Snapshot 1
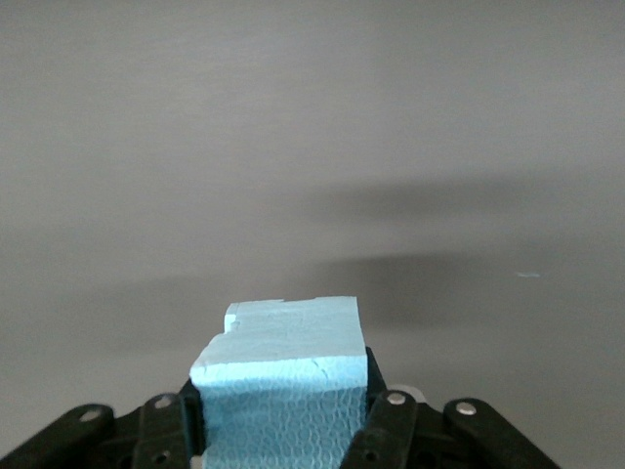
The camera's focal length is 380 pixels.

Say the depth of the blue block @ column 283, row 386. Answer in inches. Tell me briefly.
4.8 inches.

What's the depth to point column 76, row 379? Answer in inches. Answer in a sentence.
I'd estimate 14.7 inches.

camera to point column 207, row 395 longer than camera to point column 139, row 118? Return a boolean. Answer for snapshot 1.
False

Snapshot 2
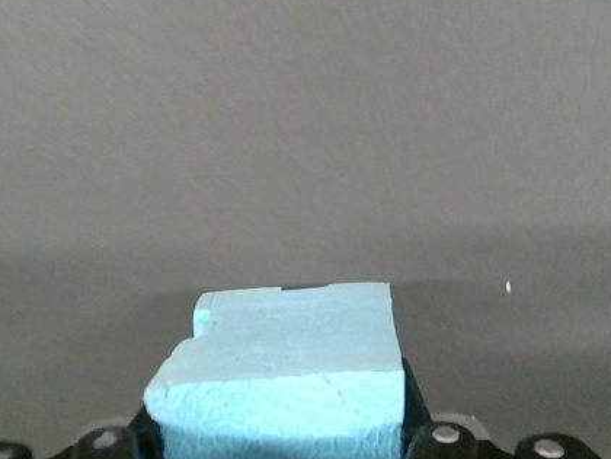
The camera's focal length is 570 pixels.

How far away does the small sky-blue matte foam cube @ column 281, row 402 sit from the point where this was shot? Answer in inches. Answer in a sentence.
I'd say 4.9 inches.

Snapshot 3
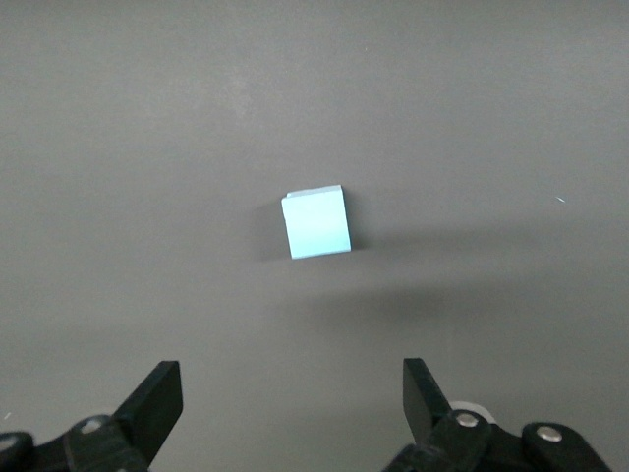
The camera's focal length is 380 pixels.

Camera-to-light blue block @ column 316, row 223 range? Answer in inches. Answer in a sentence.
That's 14.3 inches.

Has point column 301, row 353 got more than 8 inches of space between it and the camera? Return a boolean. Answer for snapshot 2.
False

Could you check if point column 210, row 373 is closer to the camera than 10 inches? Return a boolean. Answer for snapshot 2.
True

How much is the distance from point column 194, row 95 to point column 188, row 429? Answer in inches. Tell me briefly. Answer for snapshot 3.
About 16.0 inches.

